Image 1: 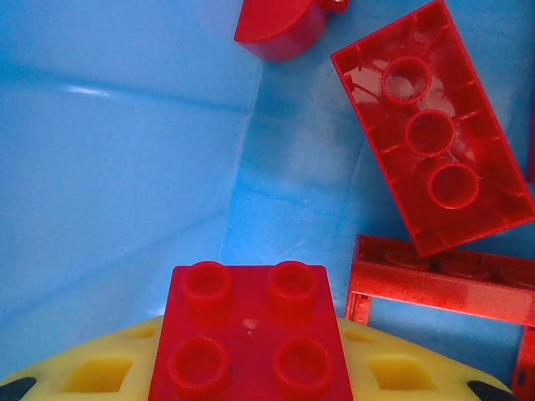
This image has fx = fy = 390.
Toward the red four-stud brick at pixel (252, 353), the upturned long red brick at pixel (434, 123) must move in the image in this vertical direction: down.
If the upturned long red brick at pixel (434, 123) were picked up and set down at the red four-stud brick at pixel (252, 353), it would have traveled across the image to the left.
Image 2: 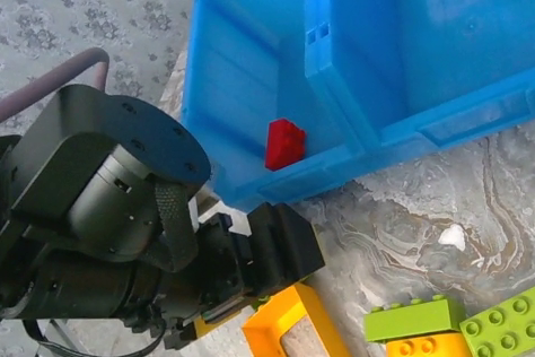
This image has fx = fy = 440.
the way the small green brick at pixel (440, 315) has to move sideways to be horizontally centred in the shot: left.
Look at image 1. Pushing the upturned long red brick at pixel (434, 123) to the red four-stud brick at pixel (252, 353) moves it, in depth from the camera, closer
